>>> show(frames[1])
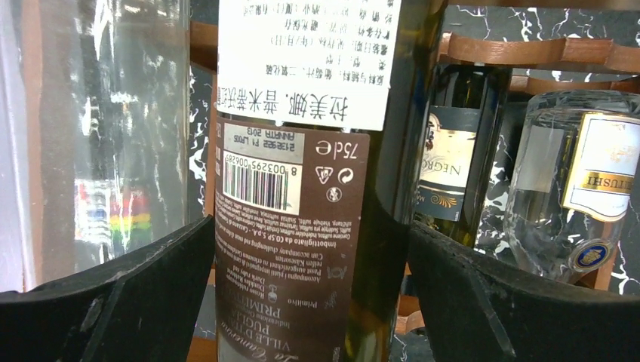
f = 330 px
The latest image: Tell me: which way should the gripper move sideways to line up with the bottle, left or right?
right
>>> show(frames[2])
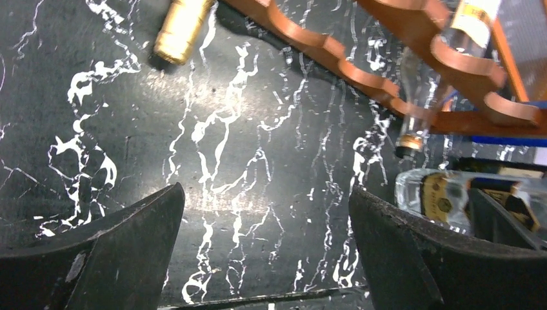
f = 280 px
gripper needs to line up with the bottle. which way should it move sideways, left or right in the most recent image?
left
